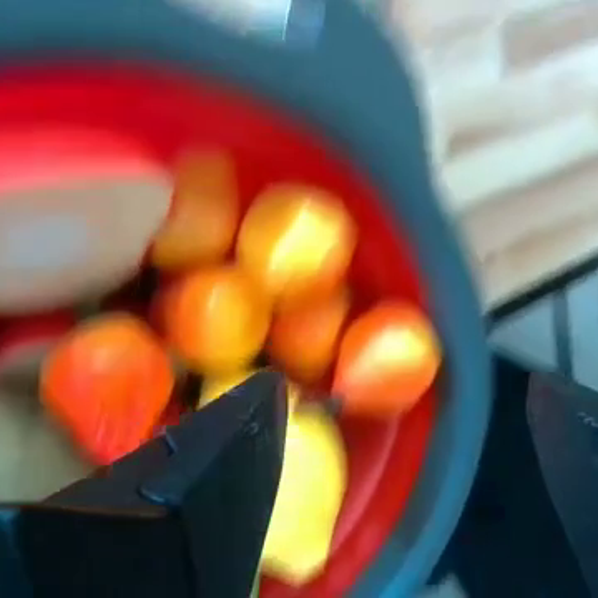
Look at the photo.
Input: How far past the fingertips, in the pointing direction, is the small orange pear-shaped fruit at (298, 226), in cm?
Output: About 4.3 centimetres.
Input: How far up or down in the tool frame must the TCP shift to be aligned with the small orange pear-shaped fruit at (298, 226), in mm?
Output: Up 26 millimetres.
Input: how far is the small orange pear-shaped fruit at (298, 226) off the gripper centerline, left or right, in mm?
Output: Left 25 millimetres.
